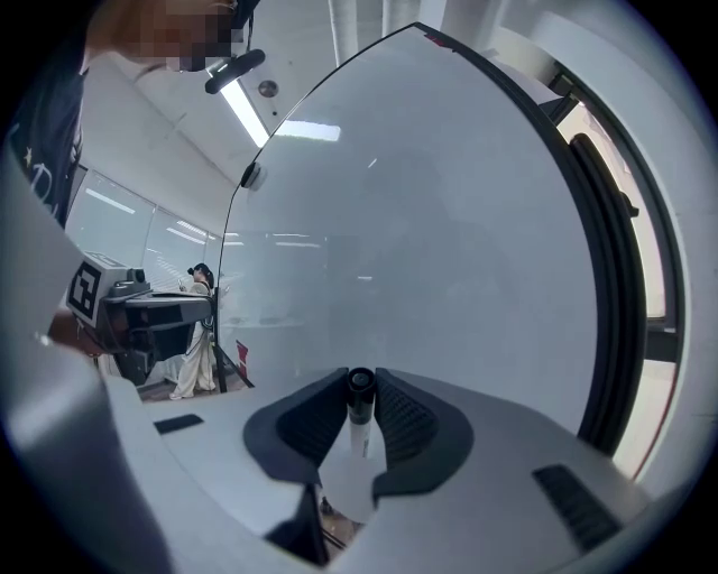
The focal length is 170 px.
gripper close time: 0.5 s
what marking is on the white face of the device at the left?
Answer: It has a black and white square marker pattern, like a fiducial tag.
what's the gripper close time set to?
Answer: The gripper close time is 0.5 s.
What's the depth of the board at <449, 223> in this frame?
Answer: 120 millimeters
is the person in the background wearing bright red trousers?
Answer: No, they're pale, off-white
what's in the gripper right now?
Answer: A marker with a black end
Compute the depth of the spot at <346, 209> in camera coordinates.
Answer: 192 millimeters
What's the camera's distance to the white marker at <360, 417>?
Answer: 103 millimeters
